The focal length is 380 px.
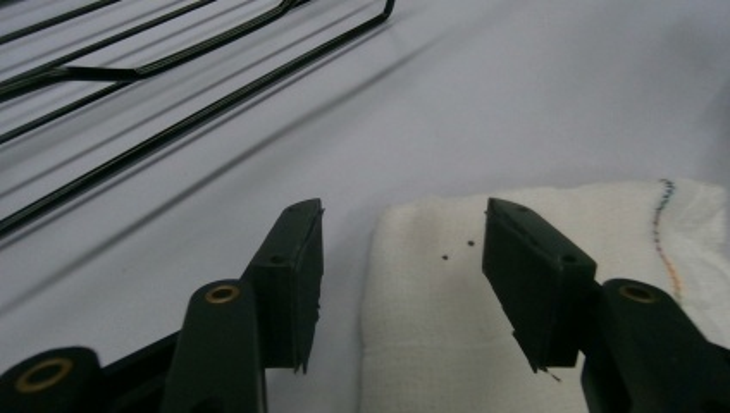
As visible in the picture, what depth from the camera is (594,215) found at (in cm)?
12.7

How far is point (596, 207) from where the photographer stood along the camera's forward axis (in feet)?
0.425

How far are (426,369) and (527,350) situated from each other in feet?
0.136

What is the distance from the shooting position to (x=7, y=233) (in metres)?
0.124

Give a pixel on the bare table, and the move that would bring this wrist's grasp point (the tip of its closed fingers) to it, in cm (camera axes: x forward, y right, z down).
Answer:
(532,95), offset (6.6, 7.1, -6.1)

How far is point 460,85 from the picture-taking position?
0.177 m

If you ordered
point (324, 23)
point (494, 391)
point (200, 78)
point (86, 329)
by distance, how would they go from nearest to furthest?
point (494, 391) < point (86, 329) < point (200, 78) < point (324, 23)

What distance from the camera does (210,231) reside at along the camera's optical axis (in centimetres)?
13.2

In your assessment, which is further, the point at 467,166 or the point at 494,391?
the point at 467,166

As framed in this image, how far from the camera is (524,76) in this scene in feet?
0.607

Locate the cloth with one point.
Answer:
(431,310)

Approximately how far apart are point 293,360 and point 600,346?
0.183 feet

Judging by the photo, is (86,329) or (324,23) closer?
(86,329)

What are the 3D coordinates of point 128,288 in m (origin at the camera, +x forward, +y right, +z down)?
(0.121, -0.077, 0.027)

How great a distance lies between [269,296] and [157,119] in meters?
0.114

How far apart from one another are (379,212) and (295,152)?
0.042m

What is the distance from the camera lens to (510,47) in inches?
7.61

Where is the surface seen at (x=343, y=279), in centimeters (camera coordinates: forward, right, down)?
(13.0, -0.8, 2.5)

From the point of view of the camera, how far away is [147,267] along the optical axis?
0.124 m
